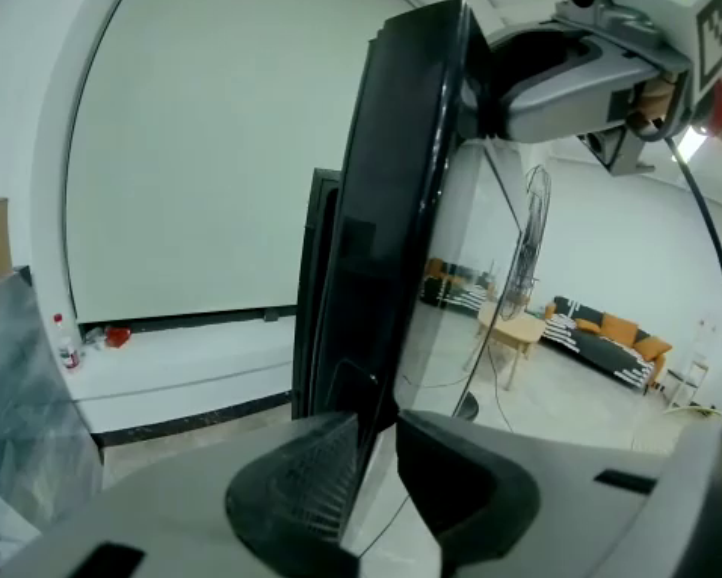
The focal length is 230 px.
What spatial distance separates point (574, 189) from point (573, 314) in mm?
1870

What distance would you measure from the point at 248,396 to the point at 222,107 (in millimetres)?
1263

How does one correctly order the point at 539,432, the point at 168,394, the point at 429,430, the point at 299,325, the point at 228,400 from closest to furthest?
the point at 429,430 → the point at 299,325 → the point at 168,394 → the point at 228,400 → the point at 539,432

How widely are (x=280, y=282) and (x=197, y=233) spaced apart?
44.7 centimetres

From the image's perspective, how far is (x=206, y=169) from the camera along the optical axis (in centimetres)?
75.6

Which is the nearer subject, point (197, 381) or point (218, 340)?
point (197, 381)

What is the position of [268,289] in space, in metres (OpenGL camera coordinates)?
(-0.459, 0.002, -1.091)

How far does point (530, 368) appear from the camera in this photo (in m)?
1.88

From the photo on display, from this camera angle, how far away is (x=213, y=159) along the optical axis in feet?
2.48

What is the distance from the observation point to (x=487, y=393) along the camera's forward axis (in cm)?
149.4

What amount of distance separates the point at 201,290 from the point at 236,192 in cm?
44.6

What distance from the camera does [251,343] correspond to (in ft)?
3.26

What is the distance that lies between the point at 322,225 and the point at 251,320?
943 millimetres

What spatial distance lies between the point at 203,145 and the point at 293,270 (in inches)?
27.15

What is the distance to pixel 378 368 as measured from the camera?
0.09m

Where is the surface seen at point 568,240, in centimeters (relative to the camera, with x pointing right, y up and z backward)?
(302.8, 74.2, -258.7)

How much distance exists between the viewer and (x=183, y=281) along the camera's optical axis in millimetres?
837

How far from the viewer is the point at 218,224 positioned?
85.6 cm

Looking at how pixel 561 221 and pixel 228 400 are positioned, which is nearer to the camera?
pixel 228 400

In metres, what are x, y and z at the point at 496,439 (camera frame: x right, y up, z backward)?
(0.045, -0.050, -0.060)

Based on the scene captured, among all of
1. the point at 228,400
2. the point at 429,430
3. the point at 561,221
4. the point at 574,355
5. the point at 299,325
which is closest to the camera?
the point at 429,430

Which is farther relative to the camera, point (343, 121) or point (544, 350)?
point (544, 350)

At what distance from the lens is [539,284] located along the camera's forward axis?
9.662ft
